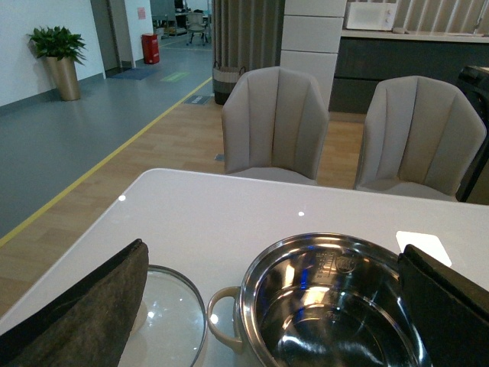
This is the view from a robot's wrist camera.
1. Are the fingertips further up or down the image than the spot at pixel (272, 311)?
up
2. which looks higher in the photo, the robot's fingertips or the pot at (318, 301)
the robot's fingertips
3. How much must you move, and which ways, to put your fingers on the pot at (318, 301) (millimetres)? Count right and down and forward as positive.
[+97, +286, +215]
